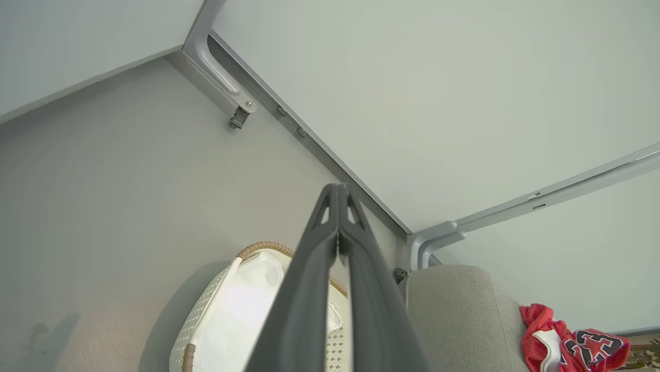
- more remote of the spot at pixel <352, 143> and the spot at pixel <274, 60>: the spot at pixel <352, 143>
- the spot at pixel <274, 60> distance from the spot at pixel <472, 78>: 49.6cm
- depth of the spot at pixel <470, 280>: 61.3cm
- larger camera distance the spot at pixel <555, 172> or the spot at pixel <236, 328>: the spot at pixel <555, 172>
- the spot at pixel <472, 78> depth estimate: 58.4cm
